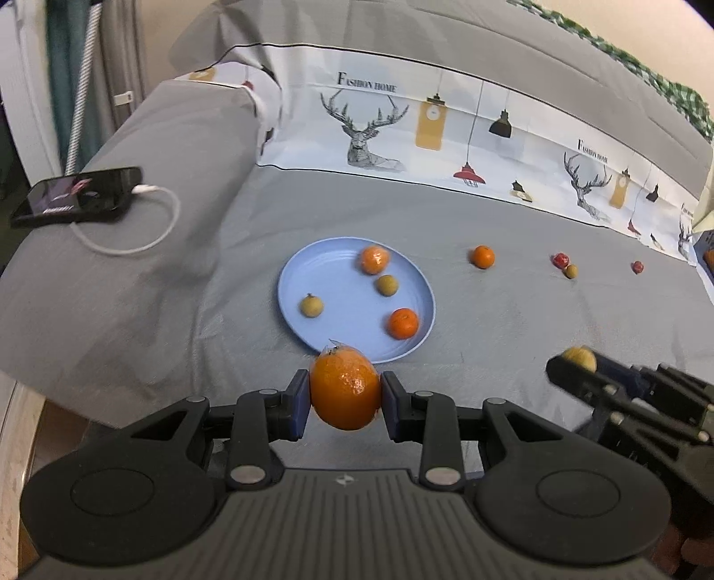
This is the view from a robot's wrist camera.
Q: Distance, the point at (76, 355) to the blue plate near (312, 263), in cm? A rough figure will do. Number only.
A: 32
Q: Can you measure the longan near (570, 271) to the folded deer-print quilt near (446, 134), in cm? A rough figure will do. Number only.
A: 40
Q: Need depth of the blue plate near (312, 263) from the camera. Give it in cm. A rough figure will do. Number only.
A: 45
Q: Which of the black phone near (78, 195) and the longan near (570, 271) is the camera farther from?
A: longan
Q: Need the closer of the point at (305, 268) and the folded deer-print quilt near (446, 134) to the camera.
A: point at (305, 268)
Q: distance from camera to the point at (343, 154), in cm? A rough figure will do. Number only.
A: 66
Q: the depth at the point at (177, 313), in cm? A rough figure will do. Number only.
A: 31
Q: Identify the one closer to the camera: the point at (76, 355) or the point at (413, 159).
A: point at (76, 355)
